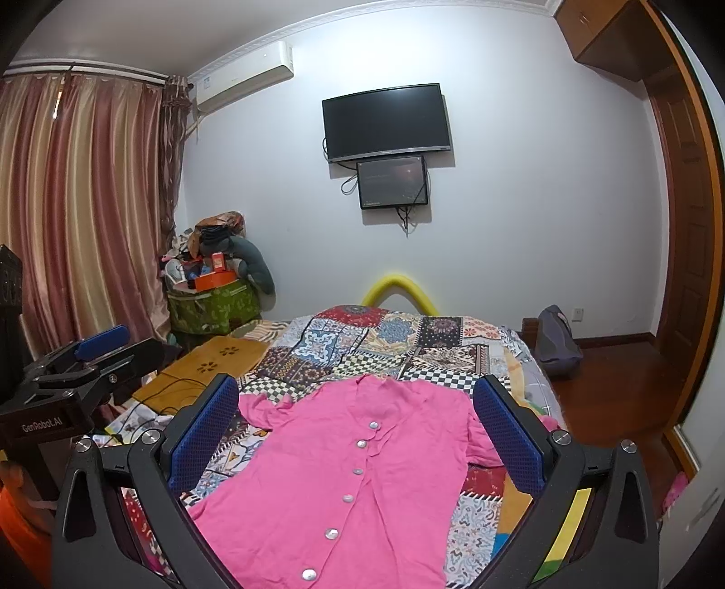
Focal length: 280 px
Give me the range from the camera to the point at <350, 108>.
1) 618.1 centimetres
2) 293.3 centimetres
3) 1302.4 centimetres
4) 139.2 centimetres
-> 4)
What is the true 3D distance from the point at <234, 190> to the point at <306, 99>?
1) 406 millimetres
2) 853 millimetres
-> 2)
